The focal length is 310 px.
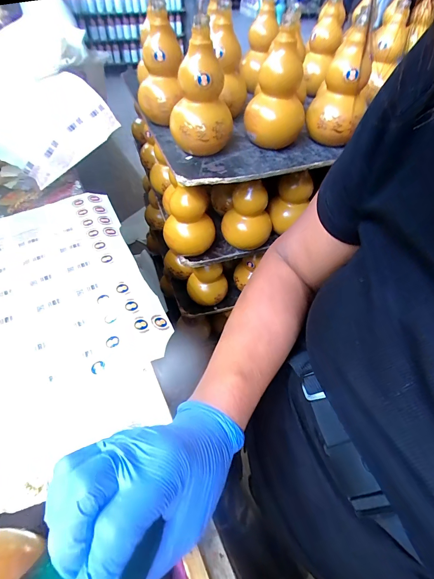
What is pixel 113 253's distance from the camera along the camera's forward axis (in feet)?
1.570

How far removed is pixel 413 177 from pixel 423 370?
4.55 inches

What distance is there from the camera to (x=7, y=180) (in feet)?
2.031

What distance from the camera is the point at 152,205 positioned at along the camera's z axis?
0.922 metres

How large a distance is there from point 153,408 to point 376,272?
0.825 ft

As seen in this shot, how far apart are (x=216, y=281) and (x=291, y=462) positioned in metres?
0.493

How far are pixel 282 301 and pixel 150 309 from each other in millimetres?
186

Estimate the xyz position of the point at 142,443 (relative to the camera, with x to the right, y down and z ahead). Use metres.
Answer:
(-0.042, 0.088, 0.175)

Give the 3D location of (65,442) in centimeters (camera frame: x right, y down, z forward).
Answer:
(-15.3, 15.5, 31.2)

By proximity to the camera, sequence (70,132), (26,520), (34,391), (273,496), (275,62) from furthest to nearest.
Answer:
(70,132) > (275,62) > (34,391) > (273,496) > (26,520)

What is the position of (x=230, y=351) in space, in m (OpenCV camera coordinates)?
(0.012, 0.057, 0.287)

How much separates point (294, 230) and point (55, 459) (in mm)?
333

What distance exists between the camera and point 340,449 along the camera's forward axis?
0.850ft

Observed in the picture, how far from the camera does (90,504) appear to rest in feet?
0.475

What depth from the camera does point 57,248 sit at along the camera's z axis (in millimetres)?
480

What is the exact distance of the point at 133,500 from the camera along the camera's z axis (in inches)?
5.81

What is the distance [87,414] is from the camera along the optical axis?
32.7cm

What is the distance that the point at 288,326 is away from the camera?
316mm

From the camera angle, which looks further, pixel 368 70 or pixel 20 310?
pixel 368 70

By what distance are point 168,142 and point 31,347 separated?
1.350 ft

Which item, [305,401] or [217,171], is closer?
[305,401]

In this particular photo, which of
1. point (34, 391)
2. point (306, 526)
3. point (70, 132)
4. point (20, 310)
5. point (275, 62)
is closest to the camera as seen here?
point (306, 526)

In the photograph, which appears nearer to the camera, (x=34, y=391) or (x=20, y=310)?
(x=34, y=391)
